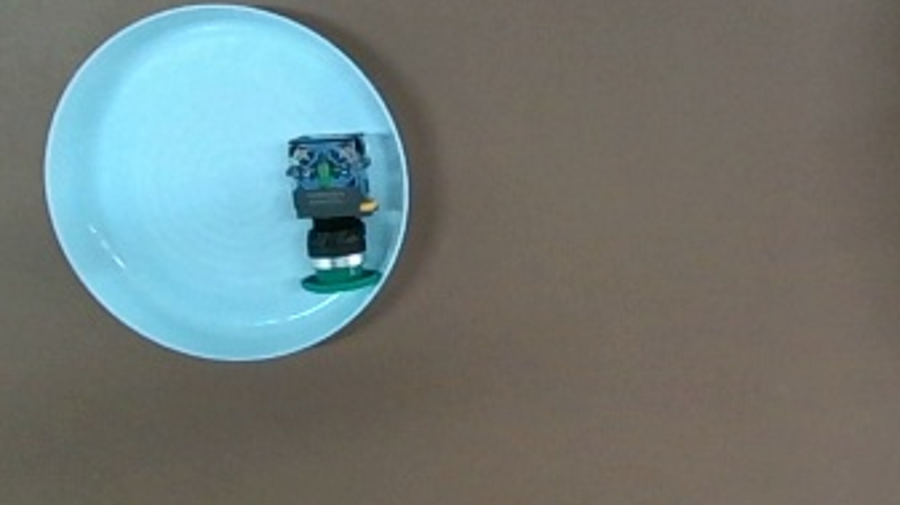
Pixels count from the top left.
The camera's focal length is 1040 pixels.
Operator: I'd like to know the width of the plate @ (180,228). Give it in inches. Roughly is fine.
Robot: About 7 in
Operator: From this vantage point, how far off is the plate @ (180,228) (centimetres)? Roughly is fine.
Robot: About 54 cm
